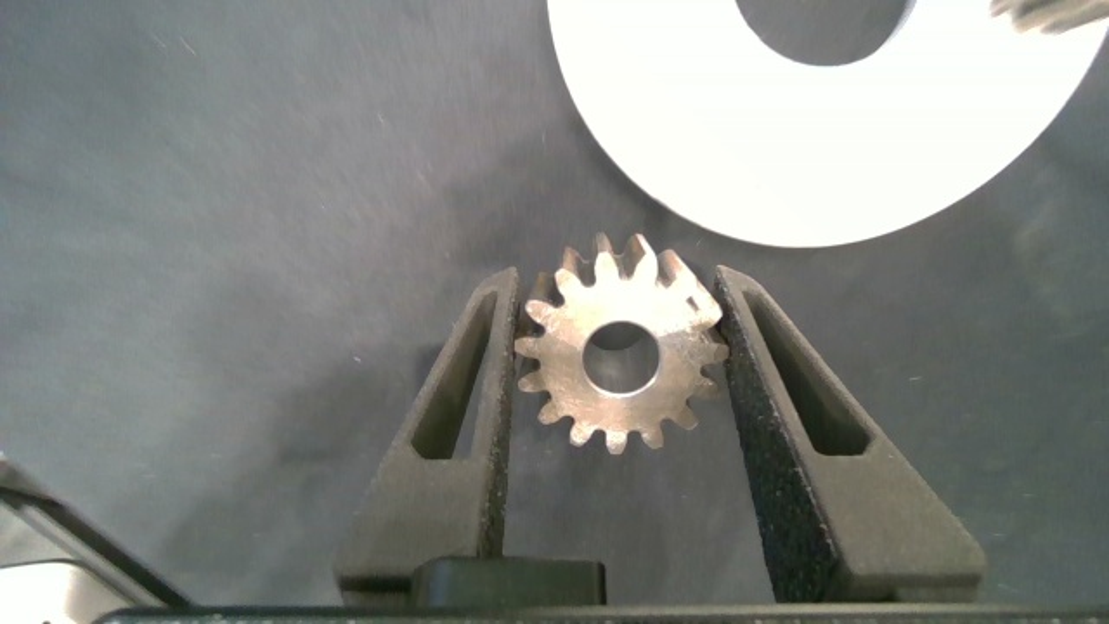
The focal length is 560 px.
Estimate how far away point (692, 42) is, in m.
0.14
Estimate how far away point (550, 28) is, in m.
0.15
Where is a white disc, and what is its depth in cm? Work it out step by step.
Location: (761, 148)
Edges: (586, 123), (1049, 123)
Size in pixels = 1049 - 586 = 463 px
True size: about 11.6 cm
Distance from the camera = focal length * true size / size in pixels = 560 * 11.6 / 463 = 14.0 cm
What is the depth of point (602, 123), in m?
0.14
